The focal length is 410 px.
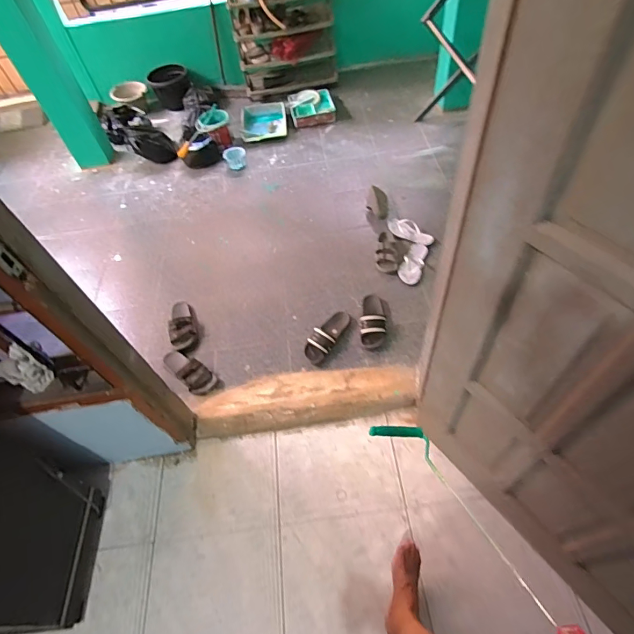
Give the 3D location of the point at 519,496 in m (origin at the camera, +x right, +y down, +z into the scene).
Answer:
(0.543, 0.480, 1.088)

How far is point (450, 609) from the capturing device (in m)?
1.106

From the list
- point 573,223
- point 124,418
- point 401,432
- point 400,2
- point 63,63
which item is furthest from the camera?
point 400,2

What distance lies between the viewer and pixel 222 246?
6.538 feet

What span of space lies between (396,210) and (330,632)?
68.58 inches

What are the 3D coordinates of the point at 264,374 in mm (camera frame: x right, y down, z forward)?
(-206, 224, 1581)

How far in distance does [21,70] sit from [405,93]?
2089 mm

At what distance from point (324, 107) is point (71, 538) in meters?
2.507

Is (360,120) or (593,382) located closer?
(593,382)

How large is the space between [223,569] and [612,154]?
136.0 cm

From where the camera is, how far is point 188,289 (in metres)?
1.871

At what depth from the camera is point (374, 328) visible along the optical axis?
159.8 cm

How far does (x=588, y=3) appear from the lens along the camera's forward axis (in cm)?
38.3

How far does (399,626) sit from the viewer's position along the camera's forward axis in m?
1.032

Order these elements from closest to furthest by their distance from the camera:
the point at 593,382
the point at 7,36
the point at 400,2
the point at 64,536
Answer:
the point at 593,382, the point at 64,536, the point at 7,36, the point at 400,2

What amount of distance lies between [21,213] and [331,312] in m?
1.828

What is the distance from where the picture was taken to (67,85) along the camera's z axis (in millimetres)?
2109

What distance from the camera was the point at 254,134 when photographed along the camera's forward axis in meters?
2.504

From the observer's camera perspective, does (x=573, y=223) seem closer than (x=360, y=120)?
Yes

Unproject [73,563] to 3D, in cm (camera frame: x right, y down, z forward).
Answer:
(-72.3, 73.2, 120.9)

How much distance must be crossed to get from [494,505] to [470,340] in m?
0.655

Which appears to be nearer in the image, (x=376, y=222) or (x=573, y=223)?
(x=573, y=223)

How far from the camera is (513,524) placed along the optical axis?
3.826 feet
